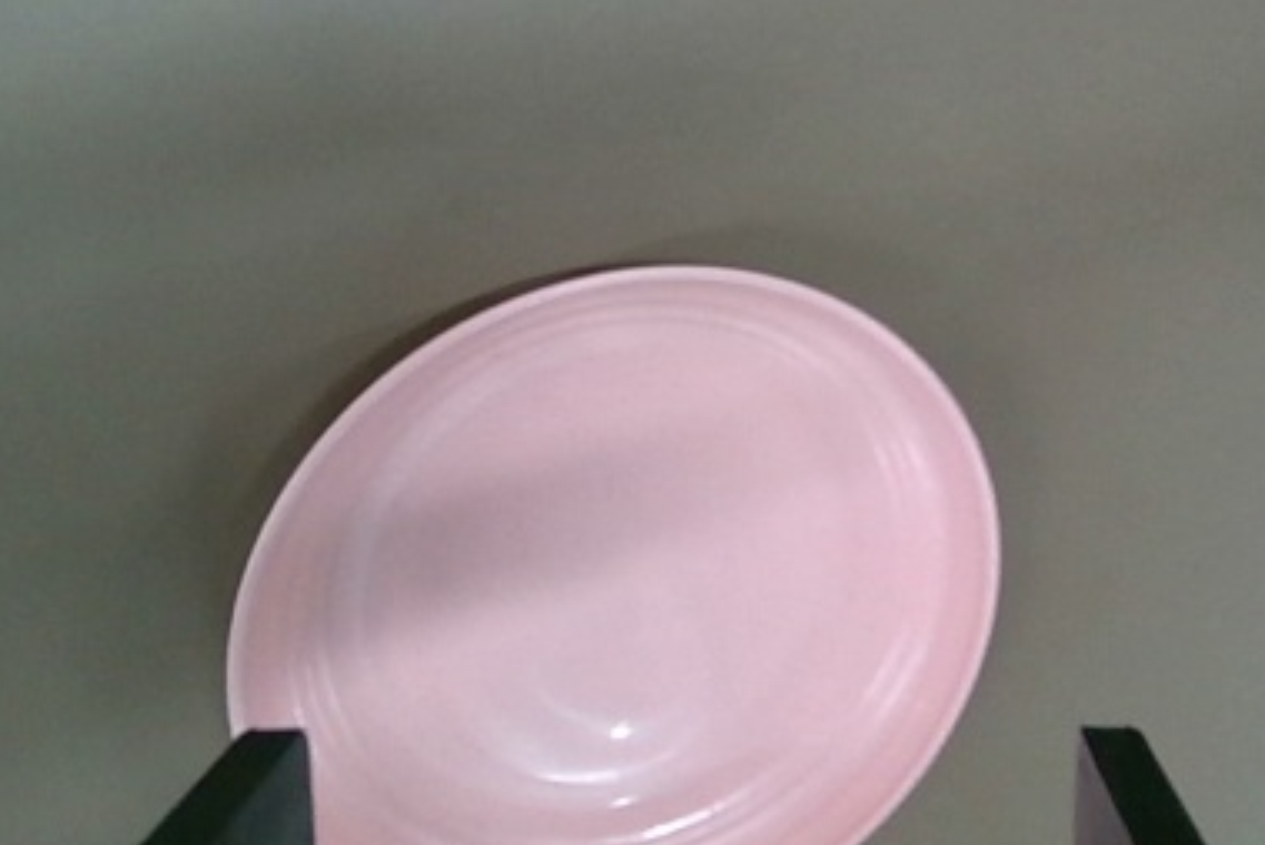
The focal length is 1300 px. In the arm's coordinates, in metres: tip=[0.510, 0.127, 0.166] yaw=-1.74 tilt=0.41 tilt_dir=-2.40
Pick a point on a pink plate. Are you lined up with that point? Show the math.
Pink plate: pixel (615, 606)
Where the gripper would land: (518, 330)
Gap right in the picture ≈ 0.020 m
Gap up in the picture ≈ -0.086 m
Picture right, in the arm's axes = (cos(yaw), sin(yaw)) = (cos(-1.74), sin(-1.74)) = (-0.168, -0.986)
Picture up, in the arm's axes = (-sin(yaw), cos(yaw)) = (0.986, -0.168)
Move = gap right × picture right + gap up × picture up = 0.020 × (-0.168, -0.986) + (-0.086) × (0.986, -0.168) = (-0.088, -0.005) m
New position = tip + move = (0.510, 0.127) + (-0.088, -0.005) = (0.422, 0.122) m
Length of the move = √((-0.088)² + (-0.005)²) = 0.088 m
Lined up (within 0.02 m)? 0.088 ≥ 0.02, so no
